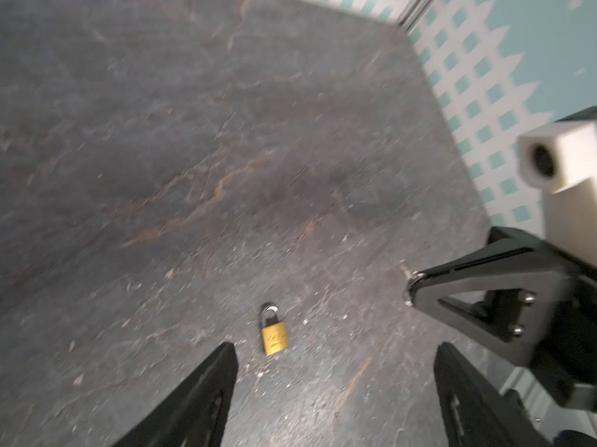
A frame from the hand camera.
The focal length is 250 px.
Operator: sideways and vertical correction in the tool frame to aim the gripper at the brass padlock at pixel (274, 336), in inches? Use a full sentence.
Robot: To center the brass padlock at pixel (274, 336) on the tool axis, the gripper moves 2.3 inches left and 5.1 inches down.
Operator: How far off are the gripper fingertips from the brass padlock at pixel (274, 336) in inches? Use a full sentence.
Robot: Right now, the brass padlock at pixel (274, 336) is 7.2 inches from the gripper tips.
